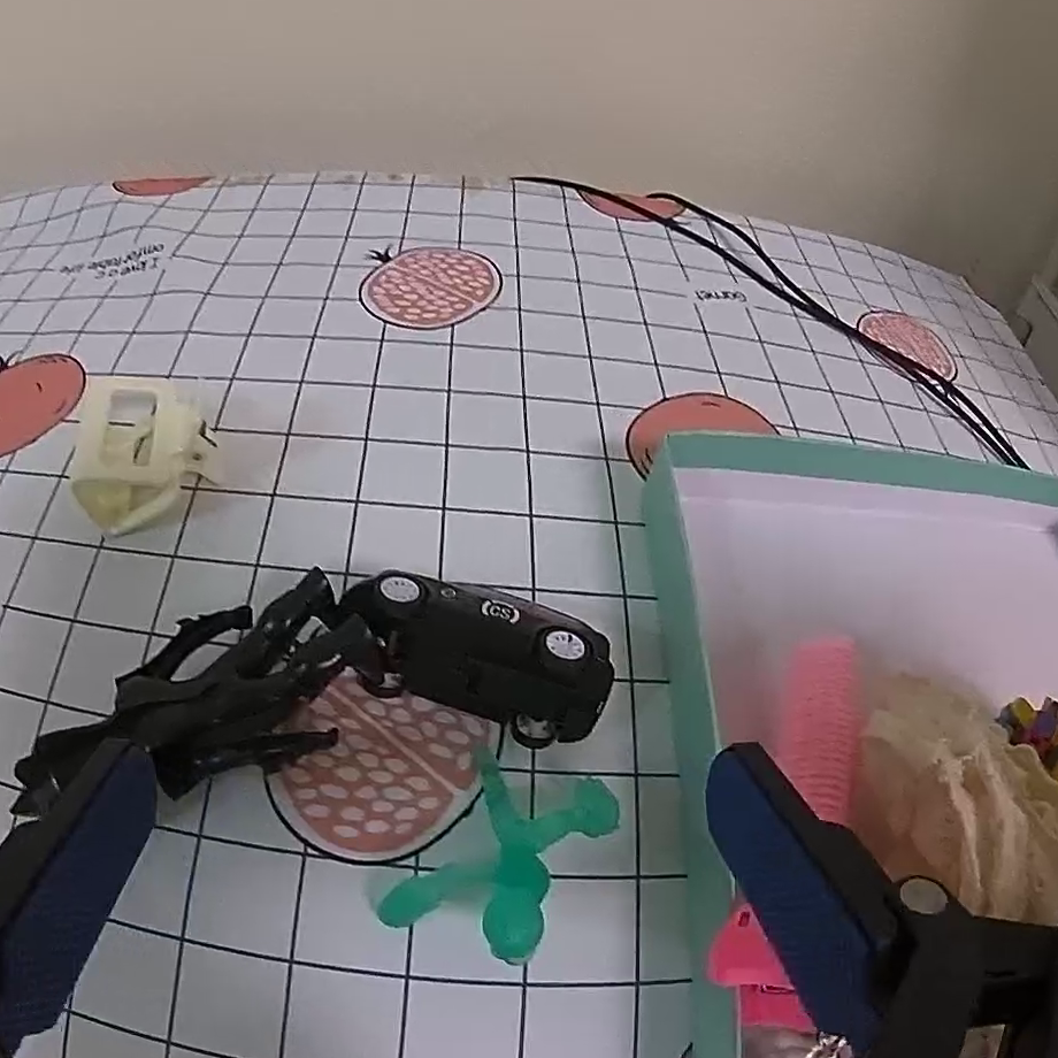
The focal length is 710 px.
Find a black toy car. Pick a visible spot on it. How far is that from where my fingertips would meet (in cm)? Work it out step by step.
Where the fingertips would meet: at (425, 738), depth: about 13.1 cm
Black toy car: at (489, 653), depth: about 17.1 cm
Ahead = object depth - fingertip depth = 17.1 - 13.1 = 4.0 cm
Right of the fingertips: about 1.5 cm
Down from the fingertips: about -1.0 cm
Distance = sqrt(ahead^2 + right^2 + down^2) = sqrt(4.0^2 + 1.5^2 + (-1.0)^2) = 4.4 cm
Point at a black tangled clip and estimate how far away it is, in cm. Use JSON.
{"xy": [199, 704], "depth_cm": 16.0}
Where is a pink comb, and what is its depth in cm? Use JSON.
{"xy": [822, 717], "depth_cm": 15.6}
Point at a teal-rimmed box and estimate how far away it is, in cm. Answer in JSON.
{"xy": [673, 591], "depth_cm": 19.2}
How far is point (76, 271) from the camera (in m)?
0.322
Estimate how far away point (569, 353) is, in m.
0.279
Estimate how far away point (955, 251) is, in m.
0.381
